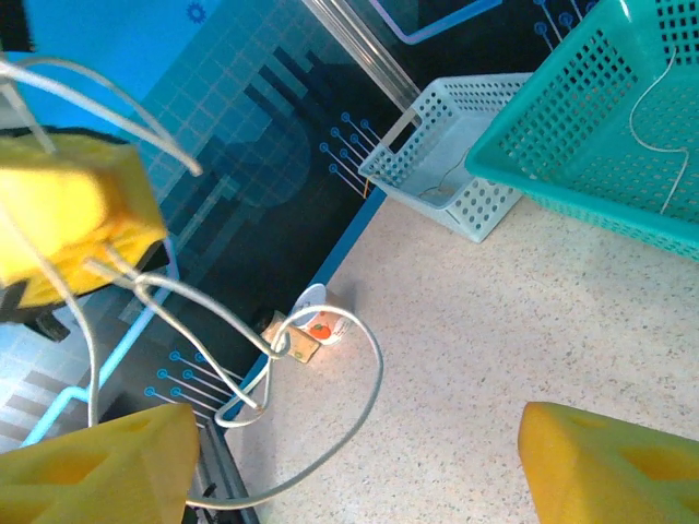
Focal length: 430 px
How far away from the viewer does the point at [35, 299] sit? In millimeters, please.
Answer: Somewhere near 136 millimeters.
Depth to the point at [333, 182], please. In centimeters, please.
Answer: It's about 82.9 centimeters away.
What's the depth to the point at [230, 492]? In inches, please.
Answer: It's 23.6 inches away.
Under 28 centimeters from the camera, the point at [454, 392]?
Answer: no
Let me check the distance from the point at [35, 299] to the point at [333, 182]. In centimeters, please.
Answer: It comes to 71.8 centimeters.
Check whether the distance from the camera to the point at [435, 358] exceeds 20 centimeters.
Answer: yes
